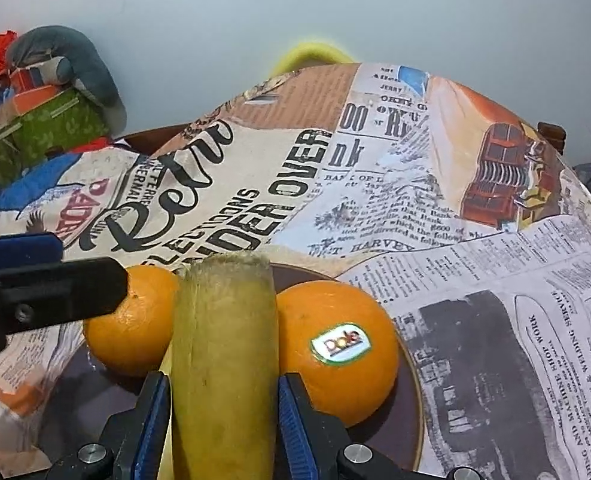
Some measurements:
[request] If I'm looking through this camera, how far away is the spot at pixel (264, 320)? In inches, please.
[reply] 4.5
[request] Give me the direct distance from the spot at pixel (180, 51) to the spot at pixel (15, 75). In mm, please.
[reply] 752
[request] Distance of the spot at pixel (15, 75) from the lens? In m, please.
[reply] 1.170
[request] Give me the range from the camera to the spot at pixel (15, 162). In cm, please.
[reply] 123.9
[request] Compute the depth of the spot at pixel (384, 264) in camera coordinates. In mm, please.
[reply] 235
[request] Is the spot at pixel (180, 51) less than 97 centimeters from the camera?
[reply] no
